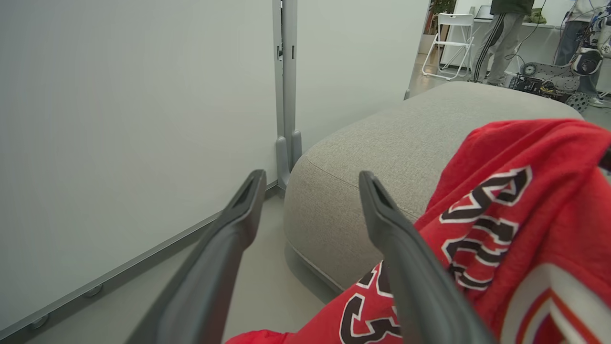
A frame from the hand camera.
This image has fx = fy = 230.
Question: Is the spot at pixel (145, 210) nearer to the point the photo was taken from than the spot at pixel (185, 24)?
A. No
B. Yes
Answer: A

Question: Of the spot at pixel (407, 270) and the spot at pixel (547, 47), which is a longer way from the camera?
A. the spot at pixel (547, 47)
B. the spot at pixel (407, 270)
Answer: A

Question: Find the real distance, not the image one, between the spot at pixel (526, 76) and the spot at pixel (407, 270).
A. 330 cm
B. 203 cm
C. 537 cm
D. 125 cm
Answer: A

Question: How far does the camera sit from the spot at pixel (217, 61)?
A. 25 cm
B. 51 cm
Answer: B

